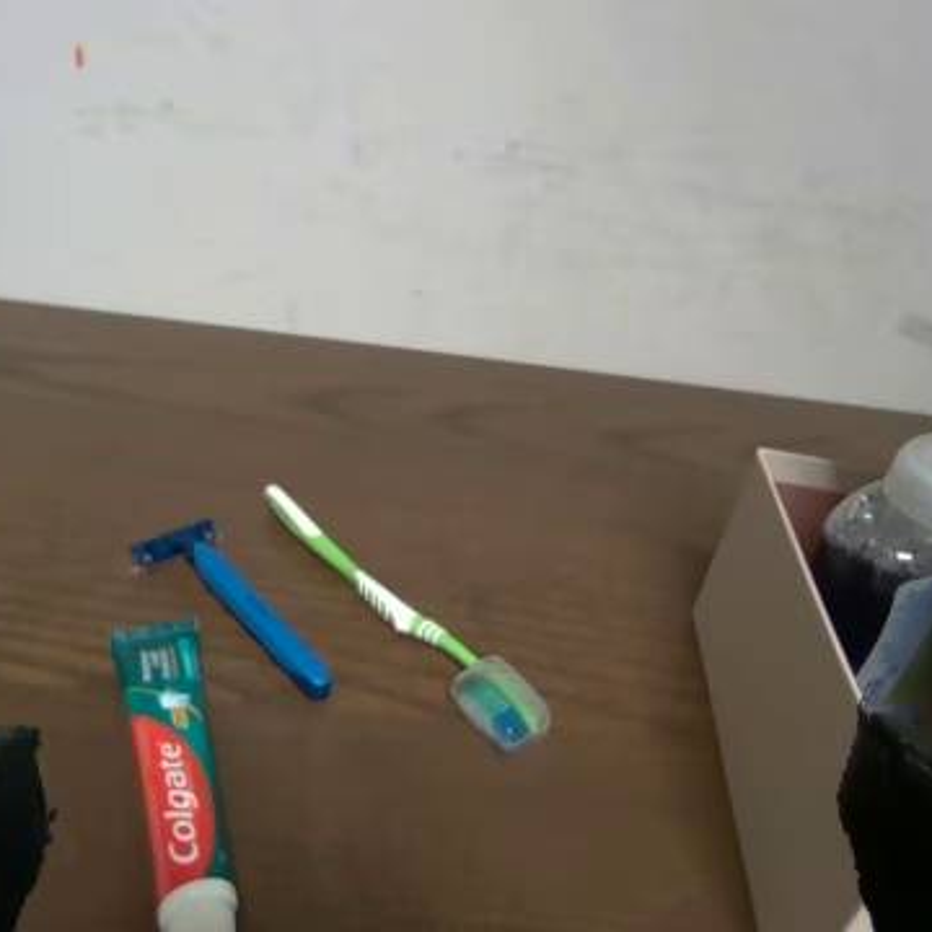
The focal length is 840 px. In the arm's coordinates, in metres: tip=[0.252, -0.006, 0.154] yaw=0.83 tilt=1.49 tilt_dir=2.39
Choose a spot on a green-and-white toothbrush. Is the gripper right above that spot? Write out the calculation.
Green-and-white toothbrush: at (493, 695)
Spot straight below the gripper: below the picture
Gap right in the picture ≈ 0.052 m
Gap up in the picture ≈ 0.167 m
Picture right, in the arm's axes = (cos(yaw), sin(yaw)) = (cos(0.83), sin(0.83)) = (0.675, 0.738)
Picture up, in the arm's axes = (-sin(yaw), cos(yaw)) = (-0.738, 0.675)
Move = gap right × picture right + gap up × picture up = 0.052 × (0.675, 0.738) + 0.167 × (-0.738, 0.675) = (-0.088, 0.151) m
New position = tip + move = (0.252, -0.006) + (-0.088, 0.151) = (0.164, 0.145) m
Length of the move = √((-0.088)² + 0.151²) = 0.175 m
Lined up (within 0.02 m)? 0.175 ≥ 0.02, so no
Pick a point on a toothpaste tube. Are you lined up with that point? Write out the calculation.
Toothpaste tube: at (154, 651)
Spot straight below the gripper: below the picture
Gap right in the picture ≈ -0.078 m
Gap up in the picture ≈ 0.174 m
Picture right, in the arm's axes = (cos(yaw), sin(yaw)) = (cos(0.83), sin(0.83)) = (0.675, 0.738)
Picture up, in the arm's axes = (-sin(yaw), cos(yaw)) = (-0.738, 0.675)
Move = gap right × picture right + gap up × picture up = -0.078 × (0.675, 0.738) + 0.174 × (-0.738, 0.675) = (-0.181, 0.060) m
New position = tip + move = (0.252, -0.006) + (-0.181, 0.060) = (0.071, 0.054) m
Length of the move = √((-0.181)² + 0.060²) = 0.191 m
Lined up (within 0.02 m)? 0.191 ≥ 0.02, so no
